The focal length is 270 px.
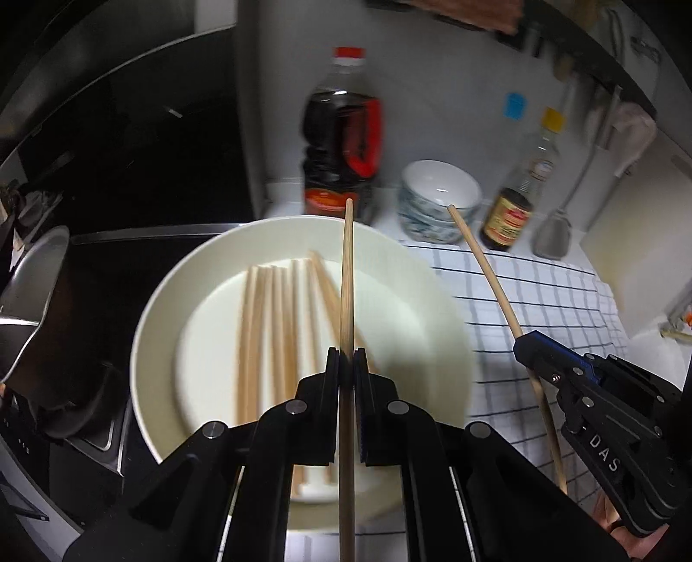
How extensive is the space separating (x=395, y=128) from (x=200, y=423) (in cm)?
43.9

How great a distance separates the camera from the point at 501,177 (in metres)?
0.385

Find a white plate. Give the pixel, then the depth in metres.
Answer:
(155,311), 0.201 metres

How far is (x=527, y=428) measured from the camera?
0.740 ft

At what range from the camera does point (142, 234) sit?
36.4 centimetres

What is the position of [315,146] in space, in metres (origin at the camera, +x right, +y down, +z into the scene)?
(-0.036, -0.164, 0.273)

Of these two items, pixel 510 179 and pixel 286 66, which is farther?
pixel 510 179

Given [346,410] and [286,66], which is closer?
[346,410]

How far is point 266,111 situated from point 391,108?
181mm

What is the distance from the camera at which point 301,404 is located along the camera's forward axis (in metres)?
0.078

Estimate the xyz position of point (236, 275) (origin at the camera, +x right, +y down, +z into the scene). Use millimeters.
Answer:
(-128, -16, 290)

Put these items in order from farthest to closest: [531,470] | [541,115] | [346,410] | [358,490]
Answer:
[541,115] → [358,490] → [346,410] → [531,470]

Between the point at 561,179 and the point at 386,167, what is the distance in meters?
0.354

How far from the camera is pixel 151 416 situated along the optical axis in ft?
0.493

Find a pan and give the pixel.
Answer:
(30, 294)

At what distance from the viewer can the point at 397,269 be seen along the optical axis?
0.279m

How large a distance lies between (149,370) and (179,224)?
0.277 metres

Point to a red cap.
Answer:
(350, 52)

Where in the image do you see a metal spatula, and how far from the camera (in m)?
(555,233), 0.355 m

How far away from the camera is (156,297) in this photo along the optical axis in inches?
7.95

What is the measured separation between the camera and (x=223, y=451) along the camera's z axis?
58mm

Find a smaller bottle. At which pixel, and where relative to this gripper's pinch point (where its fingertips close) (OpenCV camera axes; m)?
[514,203], offset (0.253, -0.163, 0.194)
